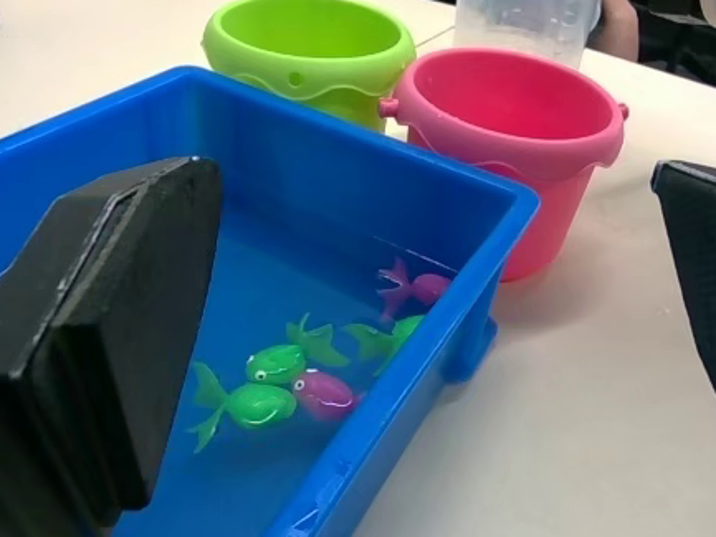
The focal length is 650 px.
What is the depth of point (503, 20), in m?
0.44
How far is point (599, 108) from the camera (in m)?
0.36
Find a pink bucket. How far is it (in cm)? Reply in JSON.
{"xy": [513, 114], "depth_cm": 39.6}
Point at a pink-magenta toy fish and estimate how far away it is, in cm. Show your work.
Pixel: (318, 390)
Endpoints: (309, 412), (338, 378)
Span in pixels = √((338 − 309)² + (412 − 378)²) = 45 px
Actual span ≈ 1.8 cm
Distance = focal length × actual span / span in pixels = 650 × 1.8 / 45 = 26.0 cm
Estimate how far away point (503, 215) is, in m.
0.28
